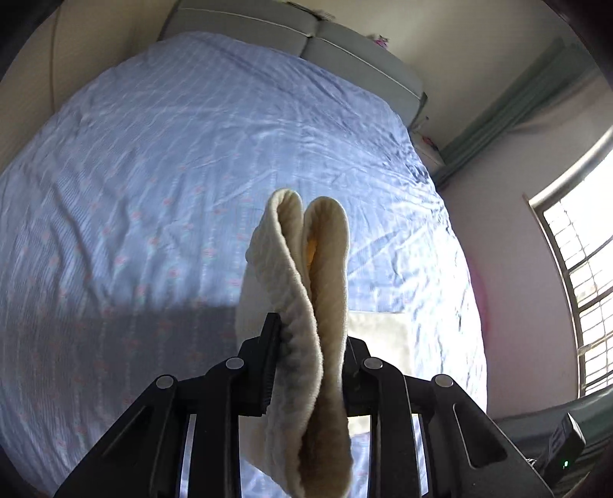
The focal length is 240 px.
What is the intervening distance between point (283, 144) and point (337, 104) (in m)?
0.575

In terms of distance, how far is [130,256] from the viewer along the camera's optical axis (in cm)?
30.8

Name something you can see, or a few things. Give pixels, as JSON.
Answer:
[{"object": "ribbed waistband", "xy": [302, 268]}]

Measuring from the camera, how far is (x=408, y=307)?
538 millimetres

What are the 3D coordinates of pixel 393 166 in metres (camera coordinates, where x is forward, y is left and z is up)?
(0.889, -0.383, 0.396)

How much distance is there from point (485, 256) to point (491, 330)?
538 mm

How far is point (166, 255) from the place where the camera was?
0.340m

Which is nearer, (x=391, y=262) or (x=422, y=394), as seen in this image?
(x=422, y=394)

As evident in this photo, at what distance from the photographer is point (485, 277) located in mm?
1332

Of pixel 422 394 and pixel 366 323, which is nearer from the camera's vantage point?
pixel 422 394

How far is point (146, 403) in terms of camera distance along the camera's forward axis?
51mm

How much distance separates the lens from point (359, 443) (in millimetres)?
340

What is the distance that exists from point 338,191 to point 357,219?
9.3 centimetres

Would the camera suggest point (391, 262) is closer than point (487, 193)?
Yes

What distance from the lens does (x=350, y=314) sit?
45.0cm

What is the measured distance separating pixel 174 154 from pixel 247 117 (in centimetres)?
27.7

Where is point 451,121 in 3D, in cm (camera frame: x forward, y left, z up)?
(154.2, -134.7, 125.3)

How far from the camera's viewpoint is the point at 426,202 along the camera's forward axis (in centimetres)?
89.2
